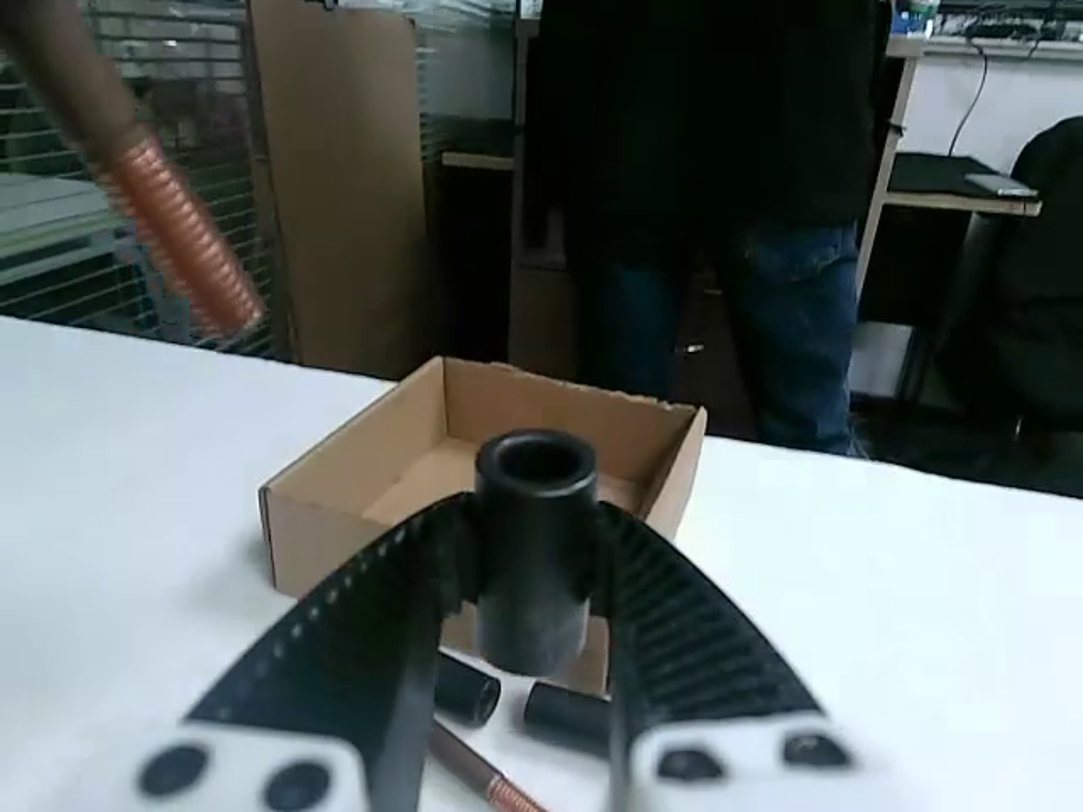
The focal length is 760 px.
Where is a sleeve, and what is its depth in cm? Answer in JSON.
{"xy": [537, 548], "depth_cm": 12.0}
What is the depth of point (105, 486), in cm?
37.4
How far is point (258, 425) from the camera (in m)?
0.438
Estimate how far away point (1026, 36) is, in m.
1.832
